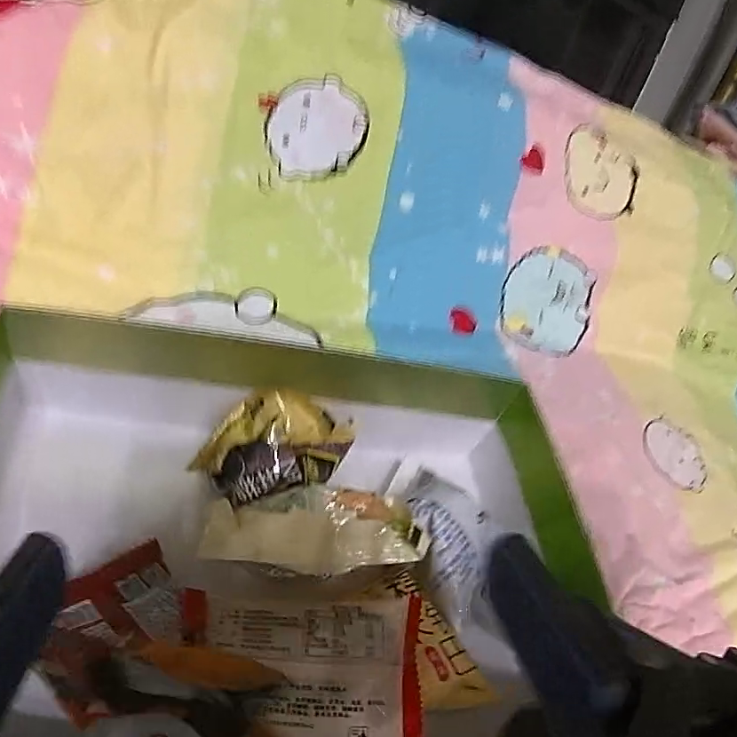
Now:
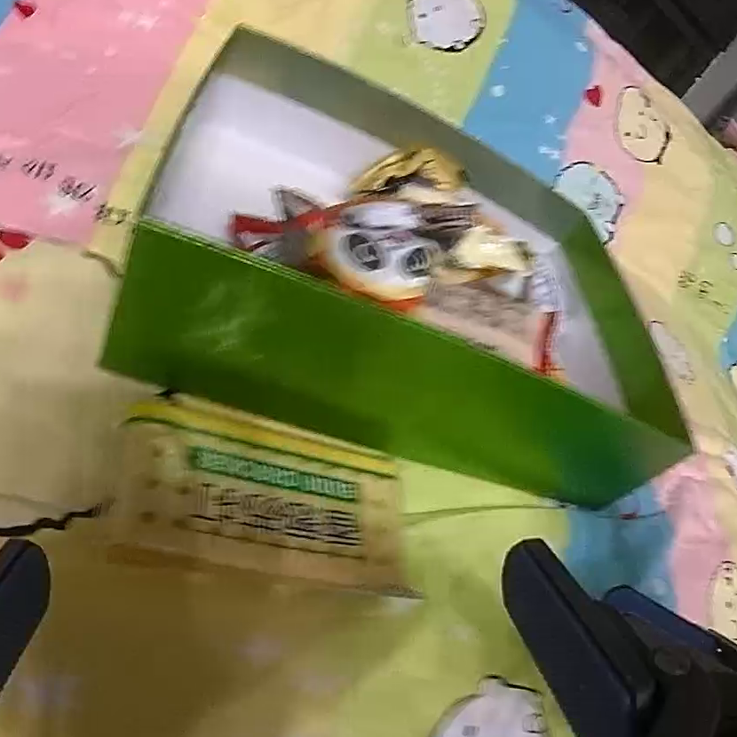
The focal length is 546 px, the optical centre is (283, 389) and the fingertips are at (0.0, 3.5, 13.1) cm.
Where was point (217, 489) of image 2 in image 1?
out of view
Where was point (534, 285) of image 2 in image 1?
[439, 552]
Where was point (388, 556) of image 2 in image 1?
out of view
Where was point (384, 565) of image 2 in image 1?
out of view
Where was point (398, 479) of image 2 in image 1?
out of view
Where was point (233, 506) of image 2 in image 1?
out of view
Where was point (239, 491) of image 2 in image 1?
out of view
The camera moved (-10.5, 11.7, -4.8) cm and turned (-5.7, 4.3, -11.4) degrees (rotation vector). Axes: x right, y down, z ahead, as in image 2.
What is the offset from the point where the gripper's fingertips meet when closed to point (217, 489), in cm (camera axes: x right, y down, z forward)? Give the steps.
In image 1: out of view, so can't triangulate
Depth by eye ≈ 16.7 cm
Right of the camera = (x − centre x) × depth / focal length = (217 − 283) × 16.7 / 546 = -2.0 cm
Down from the camera = (y − centre y) × depth / focal length = (489 − 389) × 16.7 / 546 = 3.1 cm
Offset = (right, down, depth) − fingertips = (-2.0, 3.1, 16.7) − (0.0, 3.5, 13.1) = (-2.0, -0.4, 3.6) cm
Would the fingertips close on that exact spot? no
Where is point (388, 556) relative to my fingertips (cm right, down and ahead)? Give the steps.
In image 1: out of view, so can't triangulate
Depth by eye ≈ 18.0 cm
Right of the camera ≈ 3.6 cm
Down from the camera ≈ 5.8 cm
Offset = (right, down, depth) − fingertips = (3.6, 5.8, 18.0) − (0.0, 3.5, 13.1) = (3.6, 2.3, 4.9) cm
Would the fingertips close on that exact spot? no
